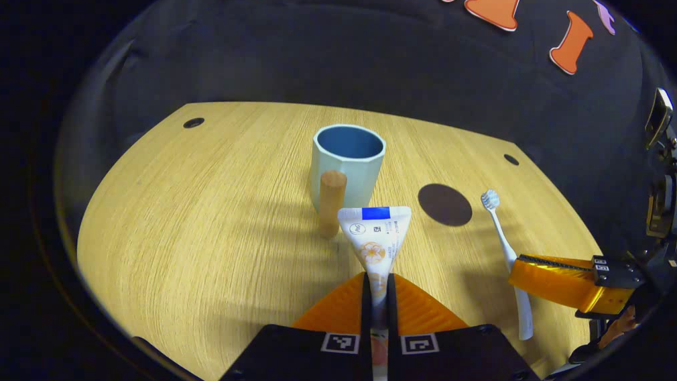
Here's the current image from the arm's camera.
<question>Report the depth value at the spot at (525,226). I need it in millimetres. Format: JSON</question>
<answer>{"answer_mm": 286}</answer>
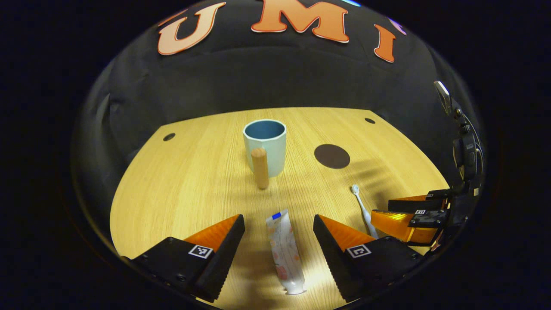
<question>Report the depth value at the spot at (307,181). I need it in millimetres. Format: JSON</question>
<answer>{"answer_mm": 278}</answer>
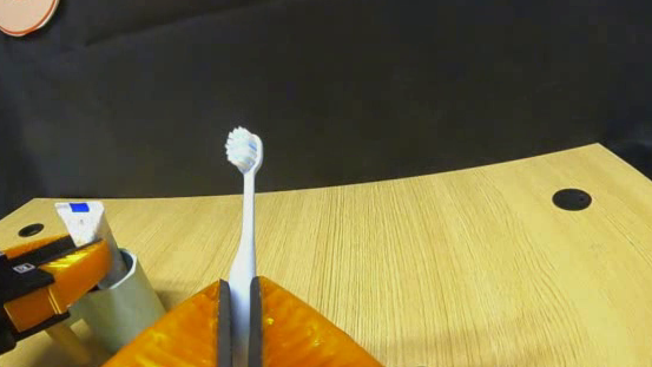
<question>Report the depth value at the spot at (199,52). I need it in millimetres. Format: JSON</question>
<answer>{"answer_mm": 441}</answer>
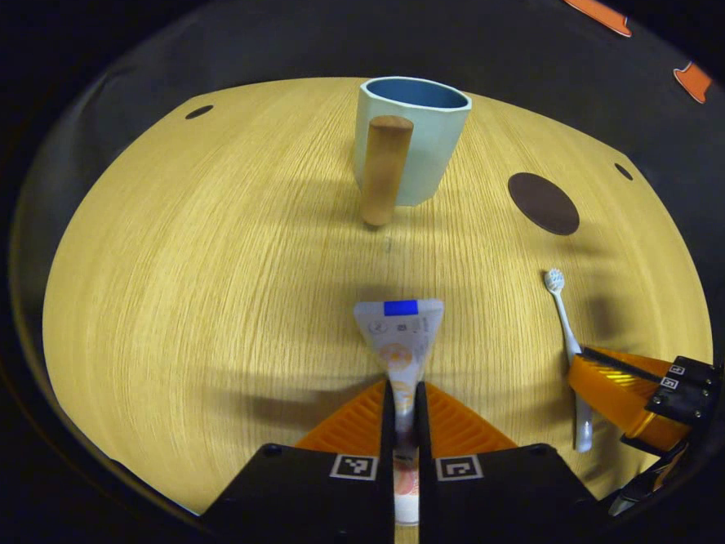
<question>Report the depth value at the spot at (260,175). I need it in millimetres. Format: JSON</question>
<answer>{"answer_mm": 257}</answer>
